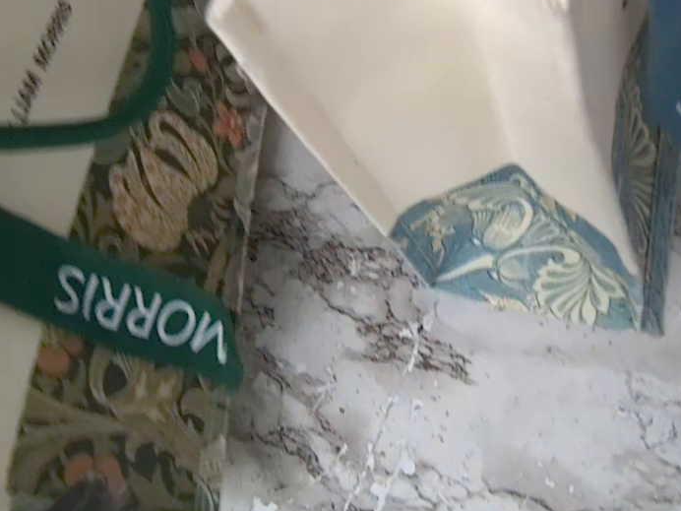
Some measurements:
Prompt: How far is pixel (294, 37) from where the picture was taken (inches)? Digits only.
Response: 6.4

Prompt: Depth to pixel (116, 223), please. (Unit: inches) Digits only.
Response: 12.0

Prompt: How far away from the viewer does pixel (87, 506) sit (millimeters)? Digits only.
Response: 97

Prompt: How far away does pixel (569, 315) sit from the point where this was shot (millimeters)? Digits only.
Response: 323

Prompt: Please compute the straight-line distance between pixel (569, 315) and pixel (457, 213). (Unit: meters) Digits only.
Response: 0.078

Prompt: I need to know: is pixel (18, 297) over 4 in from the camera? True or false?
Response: true

